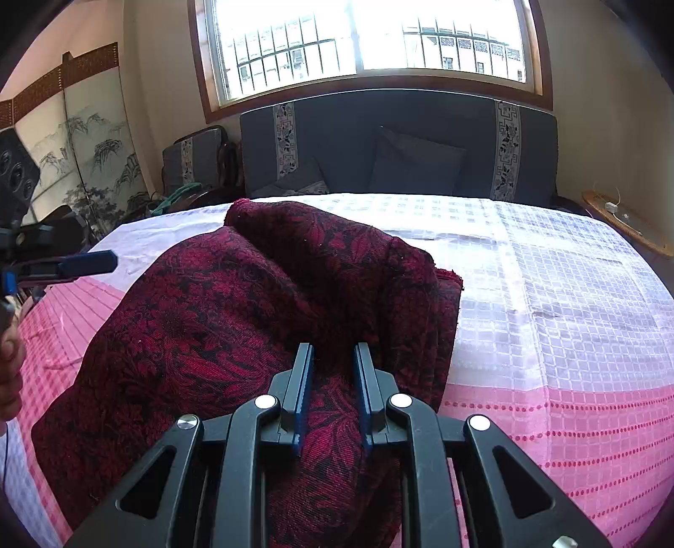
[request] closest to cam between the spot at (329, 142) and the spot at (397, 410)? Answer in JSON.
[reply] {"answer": "spot at (397, 410)"}
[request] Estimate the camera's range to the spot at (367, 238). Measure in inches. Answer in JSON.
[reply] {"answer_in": 5.5}
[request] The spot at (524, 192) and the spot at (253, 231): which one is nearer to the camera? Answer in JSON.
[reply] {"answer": "spot at (253, 231)"}
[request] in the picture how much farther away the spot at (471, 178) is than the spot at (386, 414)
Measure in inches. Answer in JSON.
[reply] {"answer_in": 33.8}
